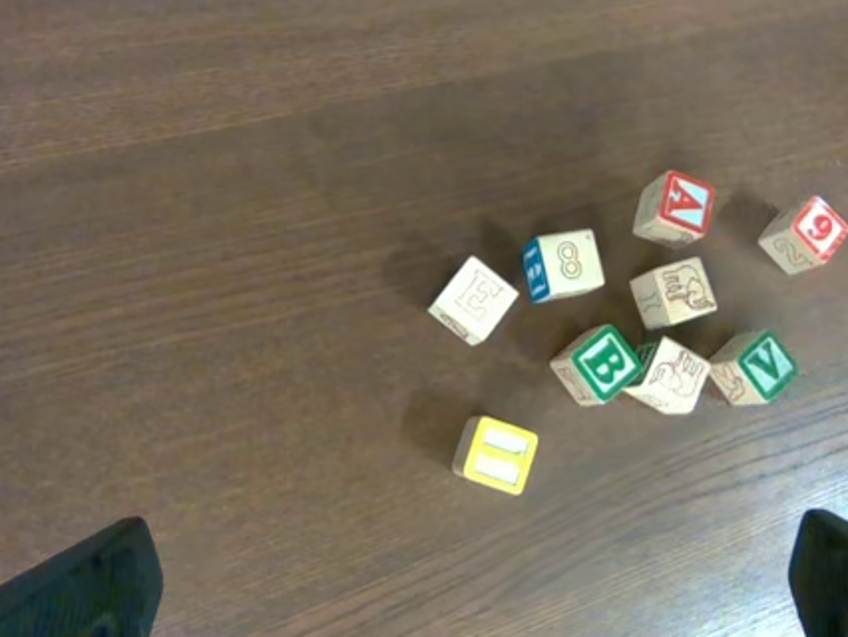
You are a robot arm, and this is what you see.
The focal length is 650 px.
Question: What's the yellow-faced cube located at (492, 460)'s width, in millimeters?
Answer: Around 35 mm, I'd say.

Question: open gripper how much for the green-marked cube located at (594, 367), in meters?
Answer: Around 0.039 m across.

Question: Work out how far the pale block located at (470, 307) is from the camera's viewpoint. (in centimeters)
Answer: Somewhere near 31.5 cm.

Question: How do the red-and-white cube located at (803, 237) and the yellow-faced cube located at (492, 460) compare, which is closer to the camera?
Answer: The yellow-faced cube is in front.

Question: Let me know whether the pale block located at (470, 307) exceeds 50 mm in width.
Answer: No

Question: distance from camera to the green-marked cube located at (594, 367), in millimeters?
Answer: It's roughly 324 mm from the lens.

